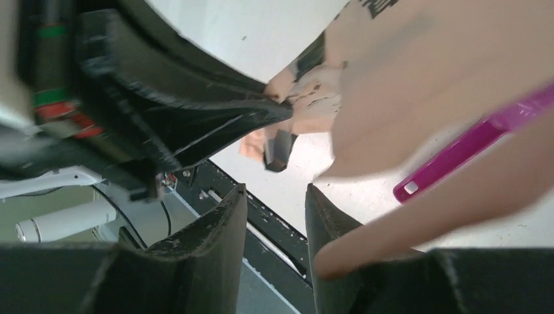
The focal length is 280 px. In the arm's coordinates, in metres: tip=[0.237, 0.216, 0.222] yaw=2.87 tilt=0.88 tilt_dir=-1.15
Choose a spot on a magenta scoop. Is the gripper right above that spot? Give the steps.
Magenta scoop: pixel (510, 118)
Where the gripper would land: (395, 133)
Gap right in the picture ≈ 0.097 m
Gap up in the picture ≈ 0.028 m
Picture right, in the arm's axes = (cos(yaw), sin(yaw)) = (cos(2.87), sin(2.87)) = (-0.963, 0.268)
Picture up, in the arm's axes = (-sin(yaw), cos(yaw)) = (-0.268, -0.963)
Move = gap right × picture right + gap up × picture up = 0.097 × (-0.963, 0.268) + 0.028 × (-0.268, -0.963) = (-0.101, -0.001) m
Target = tip + move = (0.237, 0.216) + (-0.101, -0.001) = (0.136, 0.215) m
Distance to move = √((-0.101)² + (-0.001)²) = 0.101 m
Lined up (within 0.02 m)? 0.101 ≥ 0.02, so no
